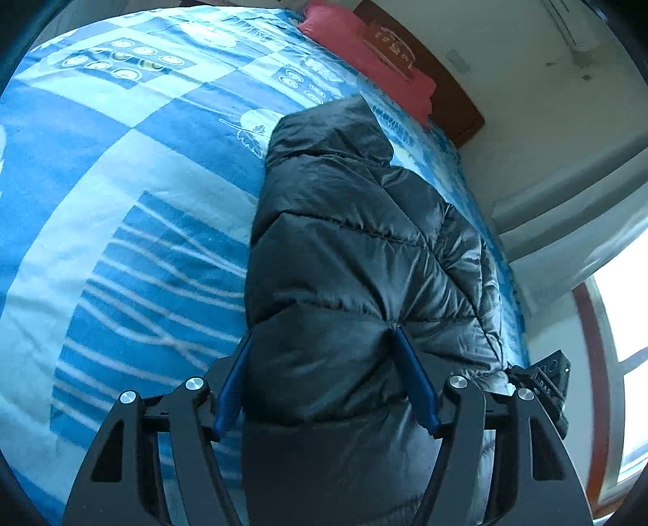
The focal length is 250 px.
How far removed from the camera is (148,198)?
0.130 m

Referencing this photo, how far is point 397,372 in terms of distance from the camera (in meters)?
0.099

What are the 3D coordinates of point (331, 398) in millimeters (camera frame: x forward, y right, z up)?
(86, 2, -48)

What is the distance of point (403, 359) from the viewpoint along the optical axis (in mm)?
96

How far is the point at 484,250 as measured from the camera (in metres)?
0.182

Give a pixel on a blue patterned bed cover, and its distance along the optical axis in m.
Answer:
[133,211], 0.121 m

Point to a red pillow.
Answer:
(364, 53)

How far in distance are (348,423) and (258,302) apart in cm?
6.9

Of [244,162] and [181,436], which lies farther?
[244,162]

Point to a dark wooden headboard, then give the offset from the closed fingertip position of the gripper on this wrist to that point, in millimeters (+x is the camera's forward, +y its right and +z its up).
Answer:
(445,93), offset (931, 695, 1074)

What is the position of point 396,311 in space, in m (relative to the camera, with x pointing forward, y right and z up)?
(0.122, 0.035, -0.020)

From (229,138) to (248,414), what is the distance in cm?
22.4

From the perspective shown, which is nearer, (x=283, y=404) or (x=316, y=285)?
(x=283, y=404)

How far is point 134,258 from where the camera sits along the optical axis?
0.113 m

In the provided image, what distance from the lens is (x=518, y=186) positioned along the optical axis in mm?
845

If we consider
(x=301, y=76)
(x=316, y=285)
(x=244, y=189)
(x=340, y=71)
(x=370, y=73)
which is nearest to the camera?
(x=316, y=285)

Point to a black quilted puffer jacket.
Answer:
[356, 251]

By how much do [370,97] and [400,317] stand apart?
0.803m

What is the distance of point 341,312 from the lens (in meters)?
0.108

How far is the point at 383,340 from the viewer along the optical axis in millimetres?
109

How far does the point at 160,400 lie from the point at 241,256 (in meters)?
0.113
